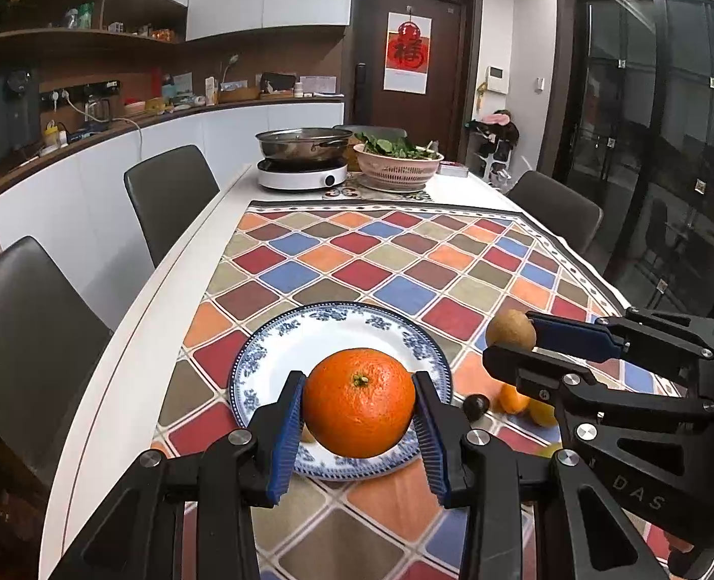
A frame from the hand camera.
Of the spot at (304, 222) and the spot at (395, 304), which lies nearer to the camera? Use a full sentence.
Between the spot at (304, 222) and the spot at (395, 304), the one more in the foreground is the spot at (395, 304).
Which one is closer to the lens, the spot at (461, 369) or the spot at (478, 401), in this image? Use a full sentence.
Between the spot at (478, 401) and the spot at (461, 369), the nearer to the camera turns out to be the spot at (478, 401).
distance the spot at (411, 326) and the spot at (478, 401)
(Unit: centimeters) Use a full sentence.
The straight-line distance between the spot at (411, 326) and the spot at (478, 401) is 12.3 centimeters.
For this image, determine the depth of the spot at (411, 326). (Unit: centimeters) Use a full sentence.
As far as I can tell, the spot at (411, 326) is 35.4 centimeters from the camera.
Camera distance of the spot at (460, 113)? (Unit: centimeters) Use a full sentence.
The range from the camera to the spot at (460, 113) is 204.8 centimeters.
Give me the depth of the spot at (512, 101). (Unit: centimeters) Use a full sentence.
The distance from the camera to the spot at (512, 101) is 180.7 centimeters.
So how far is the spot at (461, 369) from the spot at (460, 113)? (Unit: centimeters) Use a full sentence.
The real-world distance between the spot at (461, 369) and the spot at (460, 113) is approximately 236.6 centimeters.
